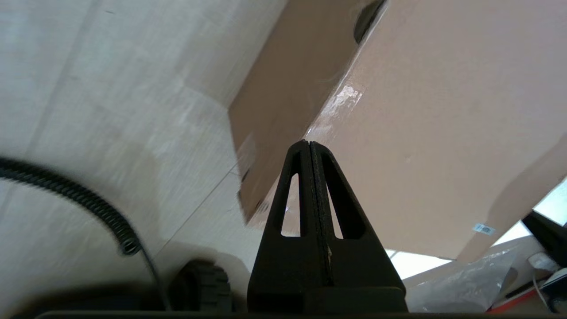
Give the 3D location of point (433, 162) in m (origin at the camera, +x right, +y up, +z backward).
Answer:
(0.121, -0.001, -0.225)

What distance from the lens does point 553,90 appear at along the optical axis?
217mm

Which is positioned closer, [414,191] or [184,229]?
[414,191]

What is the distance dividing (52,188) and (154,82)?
0.17 meters

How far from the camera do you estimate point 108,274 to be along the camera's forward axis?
18.27 inches

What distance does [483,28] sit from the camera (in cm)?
17.5

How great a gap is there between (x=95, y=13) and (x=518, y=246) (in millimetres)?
854

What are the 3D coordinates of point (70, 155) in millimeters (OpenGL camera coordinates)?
(-239, 7, -322)

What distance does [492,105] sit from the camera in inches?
8.27

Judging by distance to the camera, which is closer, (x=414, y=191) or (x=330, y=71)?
(x=330, y=71)

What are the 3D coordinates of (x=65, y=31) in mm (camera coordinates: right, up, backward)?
(-189, 114, -250)

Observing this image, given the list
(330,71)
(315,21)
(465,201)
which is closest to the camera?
(330,71)

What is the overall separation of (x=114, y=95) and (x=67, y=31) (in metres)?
0.07

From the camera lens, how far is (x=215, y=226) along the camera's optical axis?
1.484 feet

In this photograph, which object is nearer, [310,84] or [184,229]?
[310,84]

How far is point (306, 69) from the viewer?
204mm

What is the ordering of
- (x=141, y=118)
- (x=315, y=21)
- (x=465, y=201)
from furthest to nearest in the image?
1. (x=141, y=118)
2. (x=465, y=201)
3. (x=315, y=21)

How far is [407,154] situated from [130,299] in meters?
0.49

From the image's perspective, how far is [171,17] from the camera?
10.32 inches

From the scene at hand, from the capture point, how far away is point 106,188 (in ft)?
1.19

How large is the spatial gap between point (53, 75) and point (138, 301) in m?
0.38

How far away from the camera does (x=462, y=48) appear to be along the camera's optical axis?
0.18 meters

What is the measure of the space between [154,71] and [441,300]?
2.696 ft
